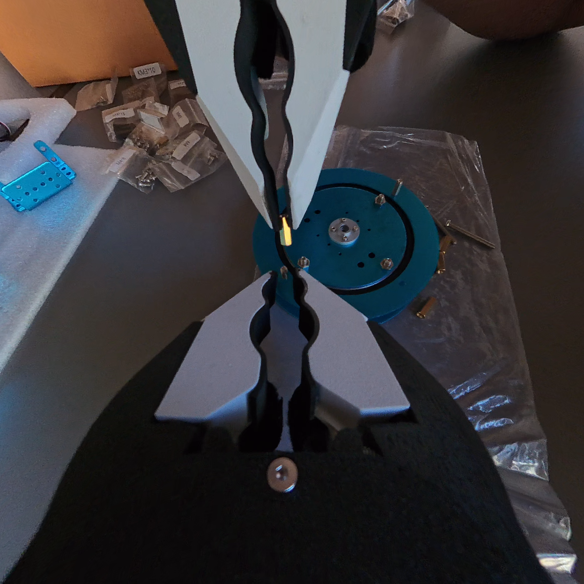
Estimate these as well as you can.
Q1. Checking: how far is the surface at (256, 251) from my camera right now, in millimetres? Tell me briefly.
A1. Looking through the camera, the surface at (256, 251) is about 168 mm away.

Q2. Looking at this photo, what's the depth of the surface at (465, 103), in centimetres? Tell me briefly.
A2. The surface at (465, 103) appears at a camera distance of 25.6 cm.

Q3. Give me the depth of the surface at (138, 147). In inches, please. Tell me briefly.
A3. From the viewpoint of this photo, the surface at (138, 147) is 9.8 in away.

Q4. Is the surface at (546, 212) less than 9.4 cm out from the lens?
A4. No.

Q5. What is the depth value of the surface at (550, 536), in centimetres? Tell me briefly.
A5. The z-distance from the camera to the surface at (550, 536) is 12.2 cm.

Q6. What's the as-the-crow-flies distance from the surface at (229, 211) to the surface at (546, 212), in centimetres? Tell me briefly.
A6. As the crow flies, the surface at (229, 211) to the surface at (546, 212) is 24.7 cm.

